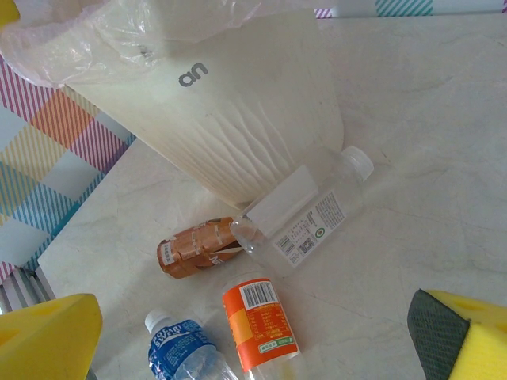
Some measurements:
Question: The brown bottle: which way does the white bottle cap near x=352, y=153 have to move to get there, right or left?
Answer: left

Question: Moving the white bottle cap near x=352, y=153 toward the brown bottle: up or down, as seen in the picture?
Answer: down

